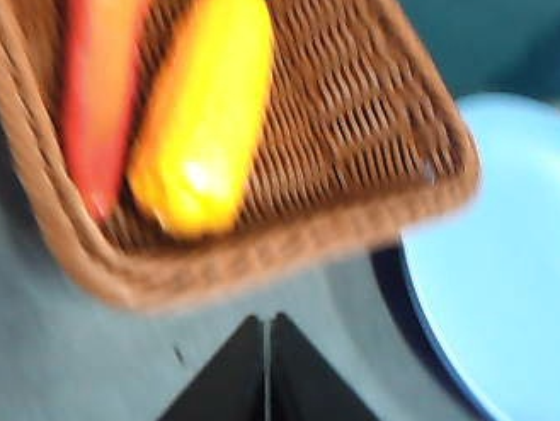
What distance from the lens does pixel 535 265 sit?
16.75 inches

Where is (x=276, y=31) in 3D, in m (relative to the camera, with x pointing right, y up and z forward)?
(-0.002, 0.094, 0.398)

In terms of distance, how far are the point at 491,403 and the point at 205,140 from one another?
0.562ft

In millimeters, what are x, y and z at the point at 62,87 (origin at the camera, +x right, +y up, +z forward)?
(-95, 53, 332)

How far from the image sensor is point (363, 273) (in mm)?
374

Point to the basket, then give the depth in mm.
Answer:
[383, 123], 367 mm

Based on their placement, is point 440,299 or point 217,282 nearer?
point 217,282

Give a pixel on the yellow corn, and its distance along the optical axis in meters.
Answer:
(201, 104), 0.300 meters

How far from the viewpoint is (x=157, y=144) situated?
11.47 inches

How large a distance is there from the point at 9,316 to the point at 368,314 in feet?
0.53

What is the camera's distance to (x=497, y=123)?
0.44m

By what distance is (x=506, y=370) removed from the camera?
1.255ft

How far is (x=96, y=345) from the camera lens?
0.30 metres

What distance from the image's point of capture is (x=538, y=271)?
42.5 cm

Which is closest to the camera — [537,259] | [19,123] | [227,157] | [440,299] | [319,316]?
[19,123]

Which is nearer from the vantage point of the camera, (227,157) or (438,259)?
(227,157)

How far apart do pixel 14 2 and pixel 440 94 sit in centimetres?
19.7

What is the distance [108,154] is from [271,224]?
7.7 cm

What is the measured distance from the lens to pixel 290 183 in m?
0.36
